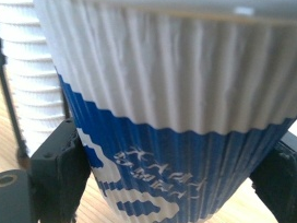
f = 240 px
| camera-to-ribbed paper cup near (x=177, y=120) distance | 4.9 cm |
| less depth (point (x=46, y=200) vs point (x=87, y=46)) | Point (x=87, y=46) |
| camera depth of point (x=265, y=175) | 8.2 cm |
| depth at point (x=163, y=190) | 6.5 cm |
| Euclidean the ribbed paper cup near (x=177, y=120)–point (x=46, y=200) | 4.5 cm |
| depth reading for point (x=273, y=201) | 7.8 cm |
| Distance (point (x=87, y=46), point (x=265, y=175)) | 7.3 cm |
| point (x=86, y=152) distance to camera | 7.5 cm |
